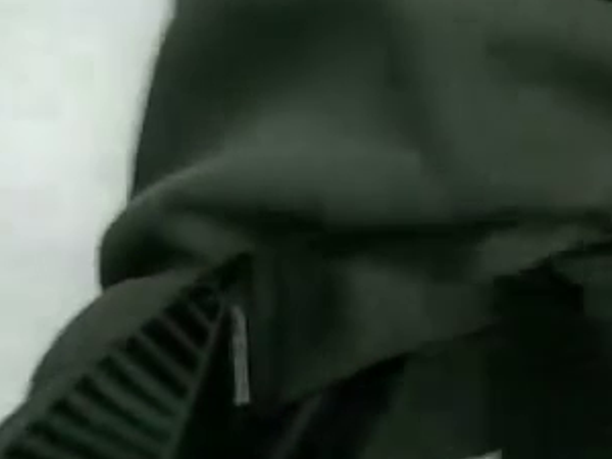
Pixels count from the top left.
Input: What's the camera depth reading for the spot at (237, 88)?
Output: 136 mm
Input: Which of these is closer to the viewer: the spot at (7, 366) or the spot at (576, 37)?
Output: the spot at (576, 37)
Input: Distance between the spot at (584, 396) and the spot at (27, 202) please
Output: 89 mm
